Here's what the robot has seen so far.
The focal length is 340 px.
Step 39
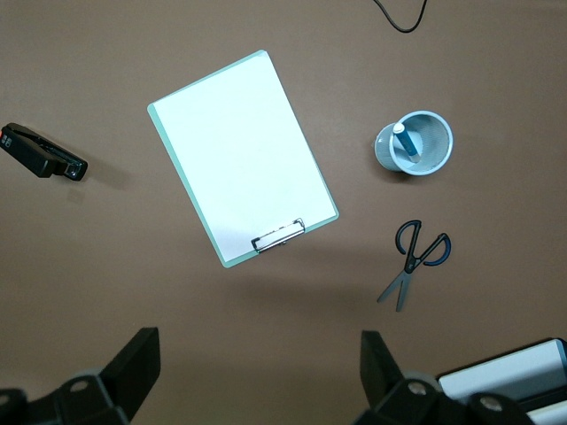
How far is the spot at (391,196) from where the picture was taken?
Approximately 58.4 centimetres.
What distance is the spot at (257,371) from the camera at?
The depth is 62.2 centimetres.
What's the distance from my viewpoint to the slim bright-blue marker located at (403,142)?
Somewhere near 51.9 centimetres.
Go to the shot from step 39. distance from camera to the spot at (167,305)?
Roughly 61.3 centimetres from the viewpoint.
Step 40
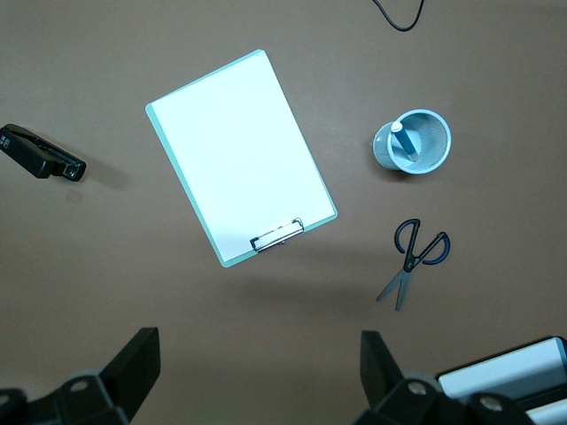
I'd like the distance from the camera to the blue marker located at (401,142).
52.6 centimetres from the camera.
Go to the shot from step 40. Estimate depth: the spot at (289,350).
The spot at (289,350) sits about 61.6 centimetres away.
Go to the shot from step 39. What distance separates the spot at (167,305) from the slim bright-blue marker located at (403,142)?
That's roughly 48.5 centimetres.
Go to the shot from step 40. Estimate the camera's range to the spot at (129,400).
I'd say 12.1 centimetres.
